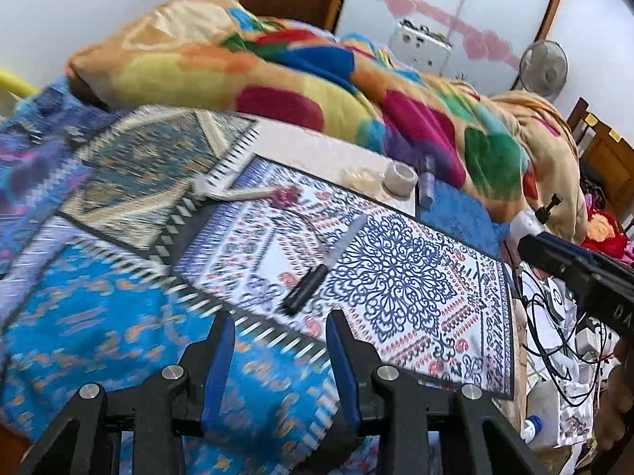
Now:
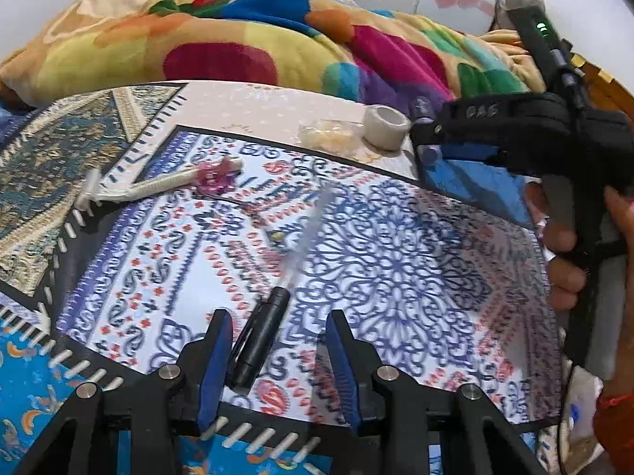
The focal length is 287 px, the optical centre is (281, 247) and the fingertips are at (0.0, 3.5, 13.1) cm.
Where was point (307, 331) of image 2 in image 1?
[336, 293]
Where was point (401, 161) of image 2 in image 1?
[405, 203]
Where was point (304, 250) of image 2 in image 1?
[337, 248]
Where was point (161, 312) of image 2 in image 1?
[250, 270]
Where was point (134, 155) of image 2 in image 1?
[225, 170]
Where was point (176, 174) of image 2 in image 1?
[259, 189]
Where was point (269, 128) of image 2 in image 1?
[318, 167]
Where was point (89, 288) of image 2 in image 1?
[197, 250]
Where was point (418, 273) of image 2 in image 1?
[405, 273]
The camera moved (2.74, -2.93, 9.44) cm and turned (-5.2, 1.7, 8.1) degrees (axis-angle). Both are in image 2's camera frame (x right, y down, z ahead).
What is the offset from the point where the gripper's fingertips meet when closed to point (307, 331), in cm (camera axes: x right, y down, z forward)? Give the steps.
In image 1: (336, 293)
Lens distortion: small
Corrected for the turn = (336, 293) rotated by (5.2, -1.7, -8.1) degrees = (331, 259)
Disparity in y = 259 − 331 = -72 px
Pixels from centre = 259 − 247 = 12 px
Depth = (focal length × move down − pixels from centre × move ahead) ÷ disparity = (287 × (-2.93) − 12 × 9.44) ÷ (-72) = (-840.91 − 113.28) ÷ (-72) = -954.19 ÷ (-72) = 13.3 cm
Right of the camera = (x − centre x) × depth ÷ focal length = (307 − 281) × 13.3 ÷ 287 = 1.2 cm
Down from the camera = (y − centre y) × depth ÷ focal length = (331 − 247) × 13.3 ÷ 287 = 3.9 cm
Offset = (right, down, depth) − fingertips = (1.2, 3.9, 13.3) − (0.0, 3.5, 13.1) = (1.2, 0.4, 0.2) cm
If I closed now, would that point be between the fingertips? yes
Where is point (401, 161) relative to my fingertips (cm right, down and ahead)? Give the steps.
In image 1: (405, 203)
Lens distortion: too large to triangulate
Depth by eye ≈ 20.7 cm
Right of the camera ≈ 9.6 cm
Down from the camera ≈ -6.8 cm
Offset = (right, down, depth) − fingertips = (9.6, -6.8, 20.7) − (0.0, 3.5, 13.1) = (9.6, -10.3, 7.6) cm
If I closed now, would that point be between the fingertips? no
